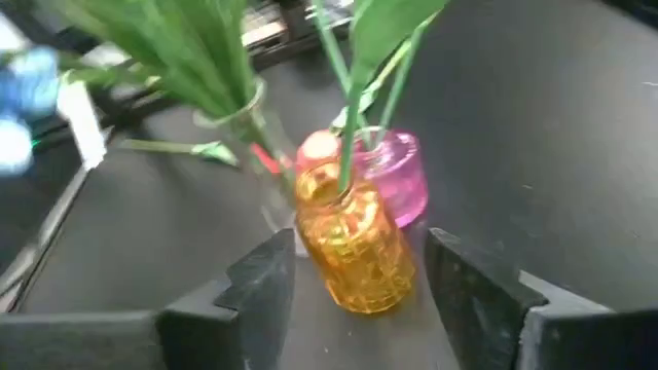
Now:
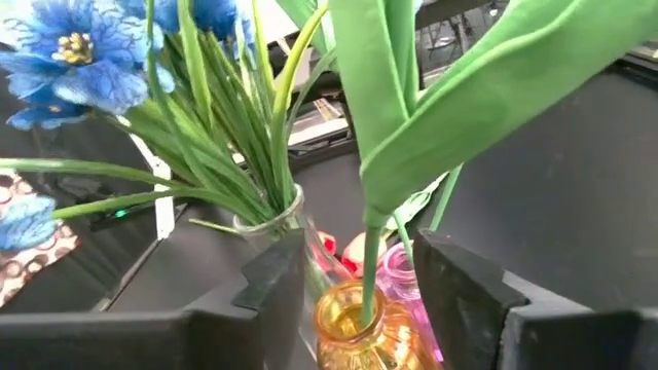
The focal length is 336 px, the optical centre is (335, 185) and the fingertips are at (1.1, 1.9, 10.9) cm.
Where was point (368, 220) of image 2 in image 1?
[354, 77]
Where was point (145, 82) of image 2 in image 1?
out of view
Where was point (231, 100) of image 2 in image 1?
out of view
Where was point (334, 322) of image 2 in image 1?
[311, 196]
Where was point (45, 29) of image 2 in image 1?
out of view
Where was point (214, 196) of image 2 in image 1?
[178, 87]
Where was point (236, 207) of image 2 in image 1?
[201, 98]
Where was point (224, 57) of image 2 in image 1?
out of view
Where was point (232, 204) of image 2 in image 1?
[197, 95]
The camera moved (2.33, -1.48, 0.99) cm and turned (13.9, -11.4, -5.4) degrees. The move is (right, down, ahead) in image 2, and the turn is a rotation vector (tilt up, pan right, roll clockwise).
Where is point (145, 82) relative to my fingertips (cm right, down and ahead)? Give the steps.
In image 1: out of view, so can't triangulate
Depth by eye ~ 10.9 cm
Right of the camera = (x - centre x) * depth / focal length = (145 - 335) * 10.9 / 336 = -6.2 cm
Down from the camera = (y - centre y) * depth / focal length = (82 - 185) * 10.9 / 336 = -3.3 cm
Offset = (right, down, depth) - fingertips = (-6.2, -3.3, 10.9) - (1.1, 1.9, 10.9) = (-7.3, -5.2, 0.0) cm
If I closed now, would that point be between the fingertips? no
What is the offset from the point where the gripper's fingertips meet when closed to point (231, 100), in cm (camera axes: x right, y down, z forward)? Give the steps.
In image 1: out of view, so can't triangulate
Depth by eye ~ 16.1 cm
Right of the camera = (x - centre x) * depth / focal length = (231 - 335) * 16.1 / 336 = -5.0 cm
Down from the camera = (y - centre y) * depth / focal length = (100 - 185) * 16.1 / 336 = -4.1 cm
Offset = (right, down, depth) - fingertips = (-5.0, -4.1, 16.1) - (1.1, 1.9, 10.9) = (-6.1, -6.0, 5.2) cm
If I closed now, would that point be between the fingertips? no
